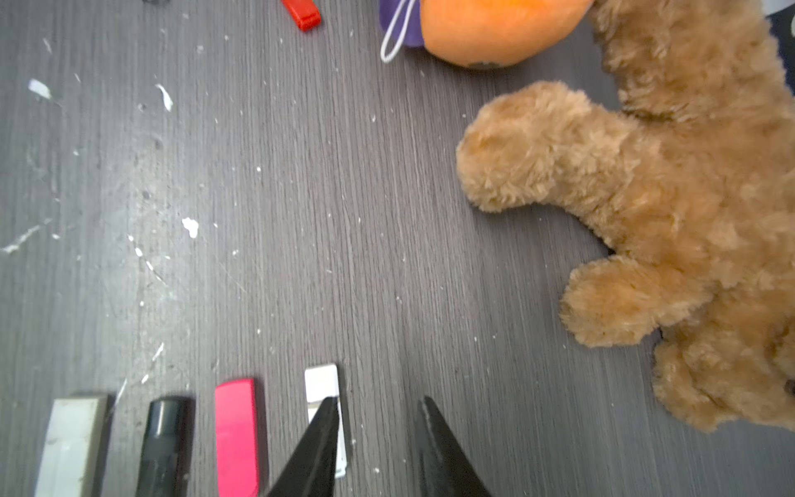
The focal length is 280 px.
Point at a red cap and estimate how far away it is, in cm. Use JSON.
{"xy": [236, 411], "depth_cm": 14.7}
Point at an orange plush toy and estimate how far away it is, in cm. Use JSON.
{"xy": [672, 173], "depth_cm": 16.1}
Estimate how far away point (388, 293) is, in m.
0.182
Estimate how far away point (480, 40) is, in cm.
16.1
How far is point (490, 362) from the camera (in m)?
0.191
